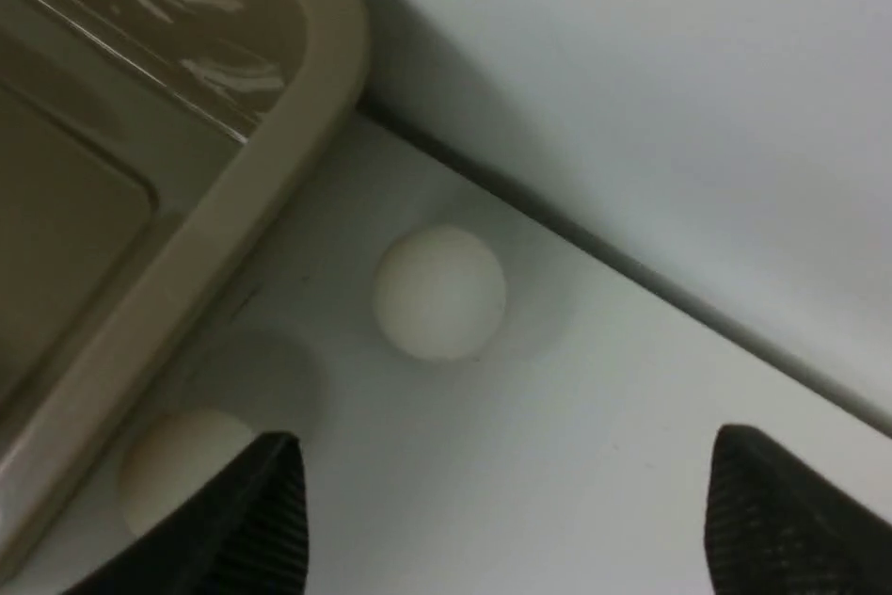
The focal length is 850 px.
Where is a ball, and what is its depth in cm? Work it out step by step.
Pixel: (438, 291)
Endpoints: (440, 224), (440, 361)
Size in the image = 361 − 224 = 137 px
Actual size ≈ 3.9 cm
Distance = focal length × actual size ÷ size in the image = 850 × 3.9 ÷ 137 = 24.2 cm
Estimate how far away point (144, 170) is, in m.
0.29
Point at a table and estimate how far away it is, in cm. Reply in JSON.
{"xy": [636, 382], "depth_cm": 26.8}
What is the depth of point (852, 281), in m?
0.21
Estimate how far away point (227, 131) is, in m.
0.29
